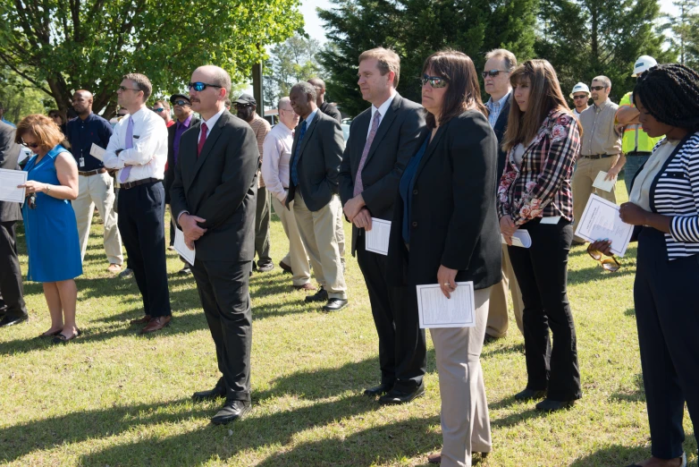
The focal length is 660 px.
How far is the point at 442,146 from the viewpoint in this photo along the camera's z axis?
133 inches

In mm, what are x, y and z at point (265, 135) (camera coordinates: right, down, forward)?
(-1117, -1309, 8773)

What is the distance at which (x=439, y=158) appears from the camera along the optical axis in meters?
3.40

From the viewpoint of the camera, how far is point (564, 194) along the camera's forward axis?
167 inches

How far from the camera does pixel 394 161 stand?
4746mm

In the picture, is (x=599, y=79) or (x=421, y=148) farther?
(x=599, y=79)

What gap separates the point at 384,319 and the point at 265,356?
146cm

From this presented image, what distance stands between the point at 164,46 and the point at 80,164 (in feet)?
17.5

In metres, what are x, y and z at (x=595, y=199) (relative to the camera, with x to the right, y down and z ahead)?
(1.39, -0.19, 3.71)

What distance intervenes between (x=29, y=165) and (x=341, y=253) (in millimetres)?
3651

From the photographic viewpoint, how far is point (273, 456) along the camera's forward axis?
13.1ft

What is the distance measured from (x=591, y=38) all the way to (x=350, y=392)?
30345 millimetres

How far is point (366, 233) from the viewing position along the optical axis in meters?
4.61

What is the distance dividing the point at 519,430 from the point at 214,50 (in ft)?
44.2

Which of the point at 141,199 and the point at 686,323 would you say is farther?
the point at 141,199

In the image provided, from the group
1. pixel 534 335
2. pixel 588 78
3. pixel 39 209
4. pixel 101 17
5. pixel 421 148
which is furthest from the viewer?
pixel 588 78

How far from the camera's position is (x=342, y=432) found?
4.28m

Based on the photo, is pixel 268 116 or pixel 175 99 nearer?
pixel 175 99

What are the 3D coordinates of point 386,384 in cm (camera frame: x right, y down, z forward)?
(28, 113, 491)

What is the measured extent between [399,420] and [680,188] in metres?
2.33

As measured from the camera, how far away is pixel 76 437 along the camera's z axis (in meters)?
4.41

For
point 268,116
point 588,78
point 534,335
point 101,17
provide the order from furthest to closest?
point 268,116
point 588,78
point 101,17
point 534,335

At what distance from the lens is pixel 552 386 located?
4383 mm
